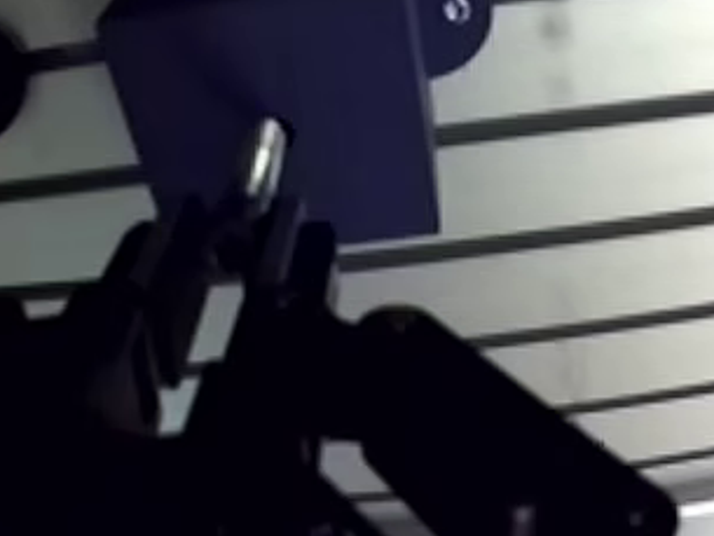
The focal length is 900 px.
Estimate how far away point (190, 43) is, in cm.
20.9
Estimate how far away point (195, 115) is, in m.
0.22
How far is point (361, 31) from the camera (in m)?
0.21
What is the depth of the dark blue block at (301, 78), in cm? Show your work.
Actual size ≈ 7.4 cm
Opposite edges: (123, 104), (419, 61)
Size in the image = √((419 - 123)² + (104 - 61)²) = 299 px
Distance from the camera = focal length · actual size / size in the image = 900 · 7.4 / 299 = 22.3 cm
